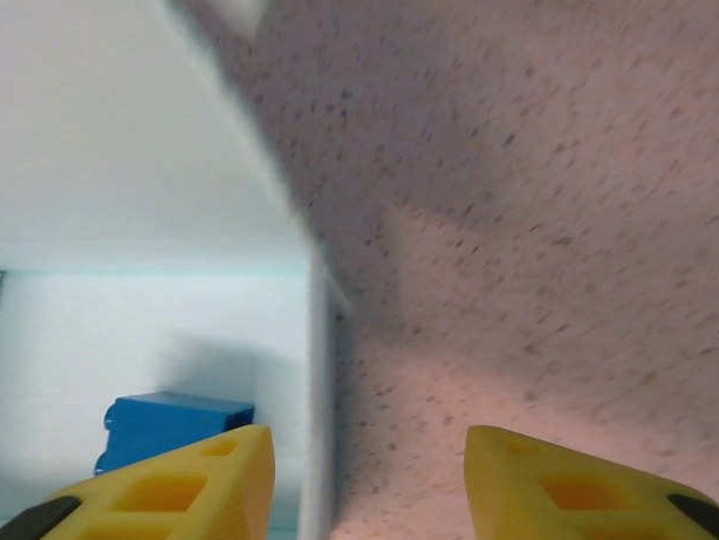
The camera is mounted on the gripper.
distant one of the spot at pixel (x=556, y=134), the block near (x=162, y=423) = spot at pixel (x=556, y=134)
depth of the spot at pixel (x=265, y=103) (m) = 0.202
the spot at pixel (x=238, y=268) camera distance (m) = 0.186
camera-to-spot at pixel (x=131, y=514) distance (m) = 0.060
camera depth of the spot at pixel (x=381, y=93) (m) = 0.198
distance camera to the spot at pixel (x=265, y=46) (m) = 0.207
